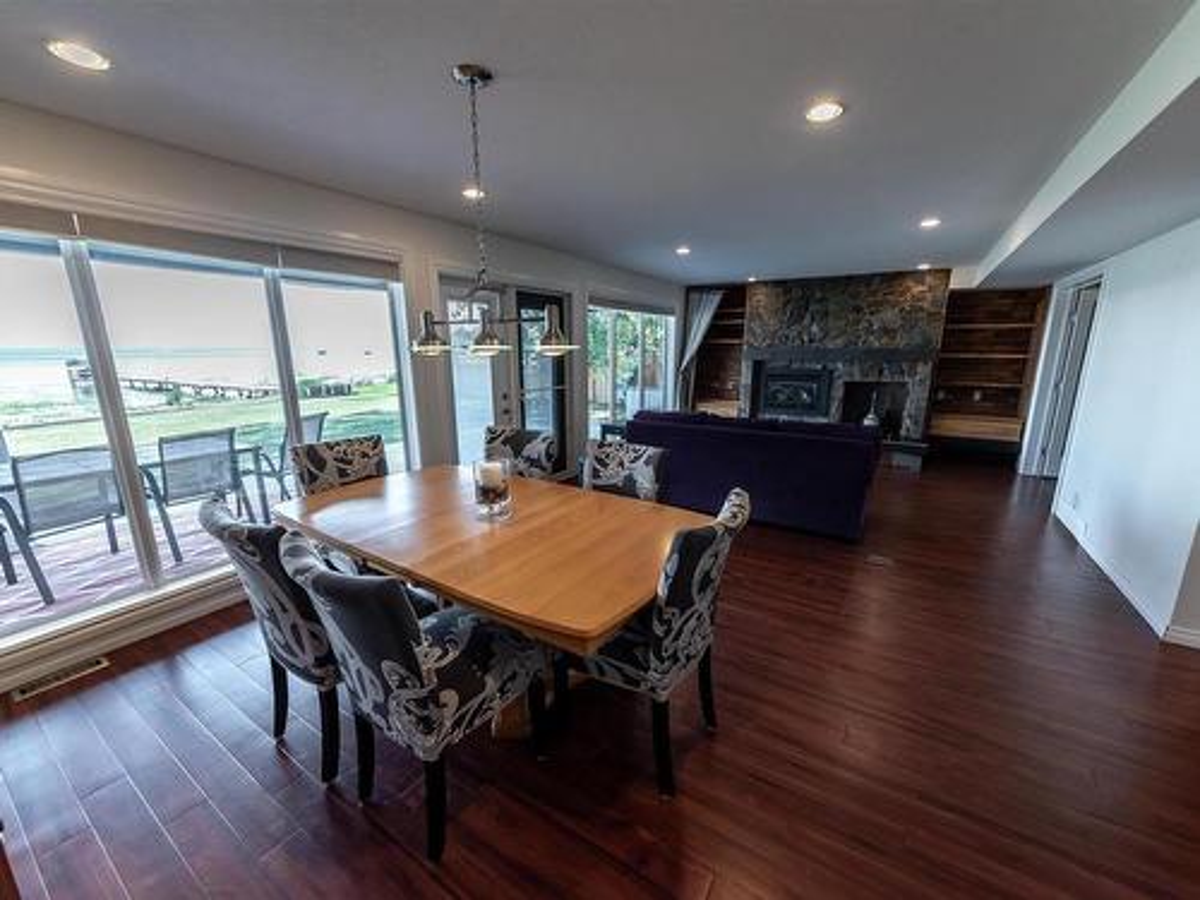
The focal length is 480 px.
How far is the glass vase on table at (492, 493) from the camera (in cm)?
209.0
